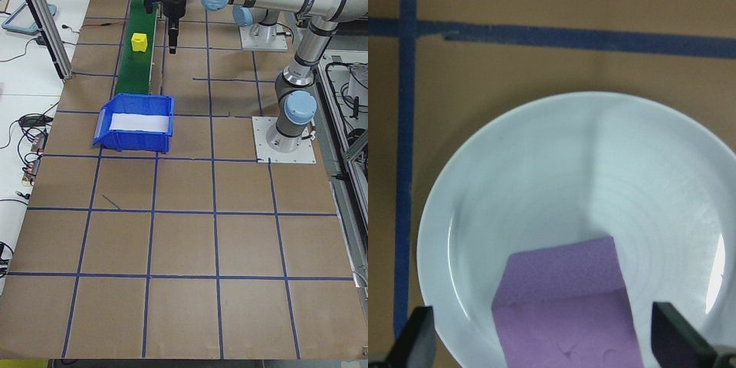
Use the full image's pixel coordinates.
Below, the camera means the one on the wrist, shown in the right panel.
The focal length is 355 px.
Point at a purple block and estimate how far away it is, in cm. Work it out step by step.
Location: (566, 307)
Endpoints: (495, 326), (629, 301)
Span in the image = √((629 − 495)² + (326 − 301)²) = 136 px
Actual span ≈ 5.9 cm
Distance = focal length × actual span / span in the image = 355 × 5.9 / 136 = 15.4 cm
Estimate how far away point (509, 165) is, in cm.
19.9
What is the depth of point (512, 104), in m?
0.198
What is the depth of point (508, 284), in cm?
17.5
